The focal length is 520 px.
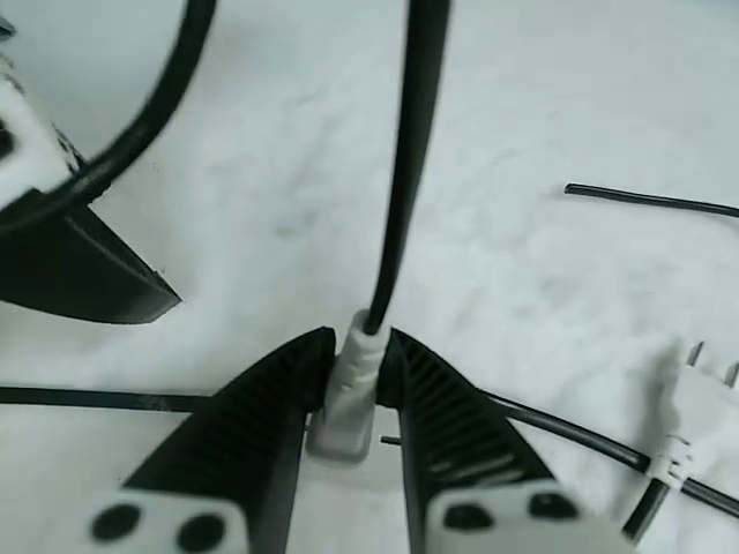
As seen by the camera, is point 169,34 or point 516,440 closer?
point 516,440

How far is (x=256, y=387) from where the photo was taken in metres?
0.109

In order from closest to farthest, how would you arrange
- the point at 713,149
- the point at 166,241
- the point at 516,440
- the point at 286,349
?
the point at 516,440, the point at 286,349, the point at 166,241, the point at 713,149

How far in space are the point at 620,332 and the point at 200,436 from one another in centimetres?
15.4

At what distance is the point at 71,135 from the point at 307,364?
176mm

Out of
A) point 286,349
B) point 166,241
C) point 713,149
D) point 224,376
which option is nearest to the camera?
point 286,349

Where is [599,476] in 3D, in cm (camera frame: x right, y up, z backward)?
(6.8, -6.2, -16.2)

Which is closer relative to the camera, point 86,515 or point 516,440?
point 86,515

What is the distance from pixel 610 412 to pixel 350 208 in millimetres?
121

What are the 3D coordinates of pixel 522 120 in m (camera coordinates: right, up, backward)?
(0.067, 0.074, -0.247)

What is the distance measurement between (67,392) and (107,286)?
0.058 m

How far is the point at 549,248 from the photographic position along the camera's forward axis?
208 millimetres

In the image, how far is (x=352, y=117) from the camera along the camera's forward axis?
0.790ft

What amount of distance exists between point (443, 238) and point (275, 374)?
0.111 metres

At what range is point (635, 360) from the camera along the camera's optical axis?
0.604ft

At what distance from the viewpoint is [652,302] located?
19.7cm

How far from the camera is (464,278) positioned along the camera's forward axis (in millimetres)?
198

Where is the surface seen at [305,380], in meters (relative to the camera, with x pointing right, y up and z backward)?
(-0.017, -0.023, -0.117)

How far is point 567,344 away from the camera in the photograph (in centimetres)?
18.6

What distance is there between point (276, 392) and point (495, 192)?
14.6cm

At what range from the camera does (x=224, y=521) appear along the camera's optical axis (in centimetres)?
7.3

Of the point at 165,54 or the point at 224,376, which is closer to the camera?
the point at 224,376

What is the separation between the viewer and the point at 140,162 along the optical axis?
219mm
